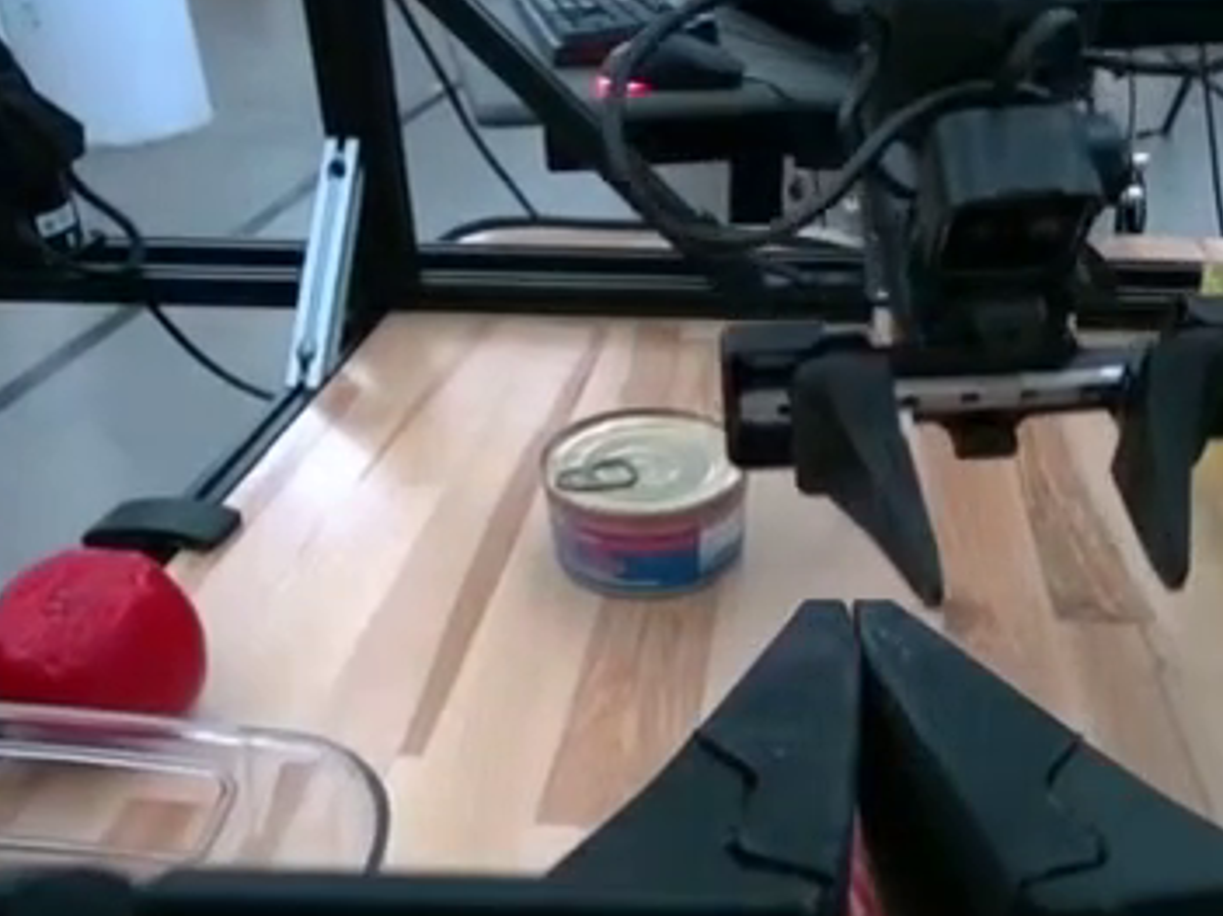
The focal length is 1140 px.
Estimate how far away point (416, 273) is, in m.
0.703
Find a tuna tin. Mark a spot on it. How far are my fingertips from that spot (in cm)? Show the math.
Where the fingertips would meet: at (851, 644), depth ≈ 10.9 cm
Tuna tin: at (639, 475), depth ≈ 45.6 cm
Ahead = object depth - fingertip depth = 45.6 - 10.9 = 34.7 cm
Right of the fingertips ≈ -5.1 cm
Down from the fingertips ≈ -0.9 cm
Straight-line distance = √(ahead² + right² + down²) = √(34.7² + (-5.1)² + (-0.9)²) = 35.1 cm
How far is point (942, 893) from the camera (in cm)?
7.1
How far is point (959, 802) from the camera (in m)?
0.067
